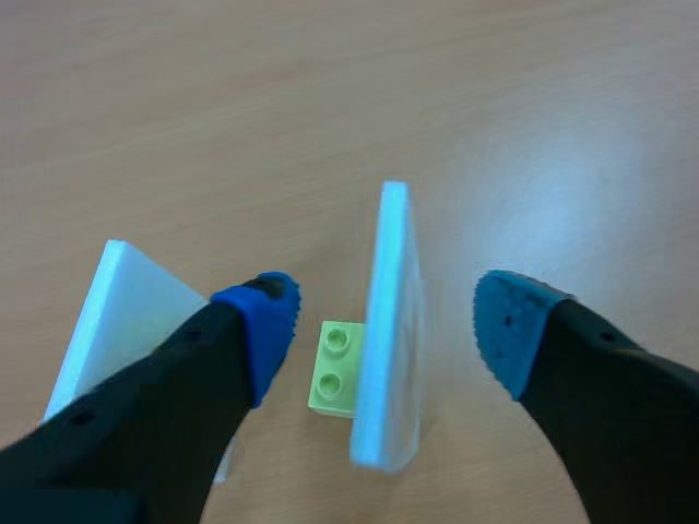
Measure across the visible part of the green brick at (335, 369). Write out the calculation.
Real size: about 3.4 cm
Edge pixels: (329, 415), (343, 322)
Apparent size = sqrt((343 - 329)^2 + (415 - 322)^2) = 94 px
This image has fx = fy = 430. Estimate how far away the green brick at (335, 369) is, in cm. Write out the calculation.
Depth = focal length * real size / apparent size = 430 * 3.4 / 94 = 15.6 cm
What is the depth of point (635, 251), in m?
0.169
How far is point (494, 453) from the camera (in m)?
0.145
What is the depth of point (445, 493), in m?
0.142
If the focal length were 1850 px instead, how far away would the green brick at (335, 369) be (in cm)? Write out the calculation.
Depth = focal length * real size / apparent size = 1850 * 3.4 / 94 = 66.9 cm
